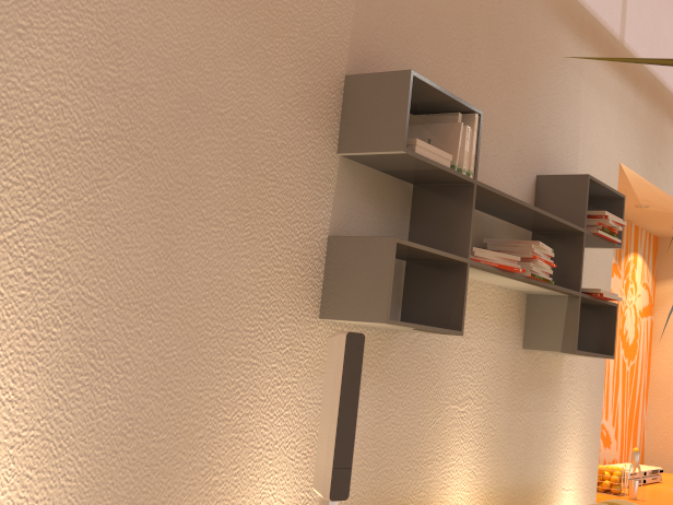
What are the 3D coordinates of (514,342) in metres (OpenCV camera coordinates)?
(0.77, 0.39, 4.18)

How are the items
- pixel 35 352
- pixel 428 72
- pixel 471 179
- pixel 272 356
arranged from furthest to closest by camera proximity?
pixel 428 72
pixel 471 179
pixel 272 356
pixel 35 352

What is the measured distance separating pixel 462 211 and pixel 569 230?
3.23ft

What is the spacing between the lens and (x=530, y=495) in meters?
4.35

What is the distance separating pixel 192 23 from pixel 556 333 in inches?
90.0

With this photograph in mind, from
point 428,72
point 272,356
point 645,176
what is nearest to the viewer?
point 272,356

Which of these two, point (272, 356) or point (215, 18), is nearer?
point (215, 18)

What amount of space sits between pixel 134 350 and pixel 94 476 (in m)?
0.31

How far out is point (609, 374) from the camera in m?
6.82

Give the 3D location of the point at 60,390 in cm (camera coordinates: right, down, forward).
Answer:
(-62, 31, 227)

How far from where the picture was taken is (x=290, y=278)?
2930mm

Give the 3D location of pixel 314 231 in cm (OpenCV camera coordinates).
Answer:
(-7, -7, 302)

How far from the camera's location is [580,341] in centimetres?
459

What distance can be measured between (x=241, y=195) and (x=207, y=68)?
364 millimetres

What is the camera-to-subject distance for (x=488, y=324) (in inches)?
157

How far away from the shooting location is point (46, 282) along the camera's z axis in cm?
224

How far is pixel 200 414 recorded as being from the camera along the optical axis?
104 inches

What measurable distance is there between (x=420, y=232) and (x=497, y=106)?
874 mm

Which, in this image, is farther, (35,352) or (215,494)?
(215,494)

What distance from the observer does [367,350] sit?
327cm

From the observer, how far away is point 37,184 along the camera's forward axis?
2211mm

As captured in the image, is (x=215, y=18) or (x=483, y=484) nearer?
(x=215, y=18)

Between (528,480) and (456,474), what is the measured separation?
2.27ft
